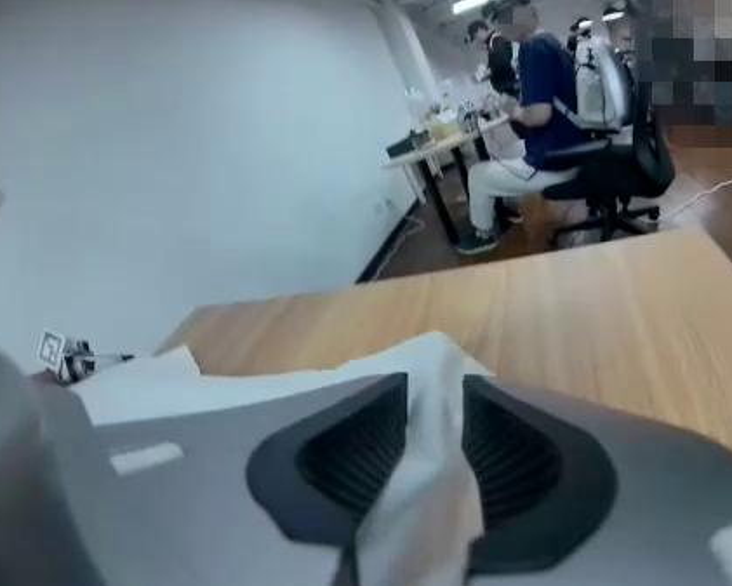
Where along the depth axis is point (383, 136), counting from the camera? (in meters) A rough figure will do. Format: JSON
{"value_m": 2.52}
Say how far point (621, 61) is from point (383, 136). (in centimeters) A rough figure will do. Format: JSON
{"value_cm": 239}
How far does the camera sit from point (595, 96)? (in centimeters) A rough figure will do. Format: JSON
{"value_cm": 55}
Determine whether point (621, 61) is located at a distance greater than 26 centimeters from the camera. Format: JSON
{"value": true}
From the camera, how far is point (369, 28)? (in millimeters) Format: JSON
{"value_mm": 2365}
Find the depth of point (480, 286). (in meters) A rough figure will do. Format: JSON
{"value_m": 0.28}
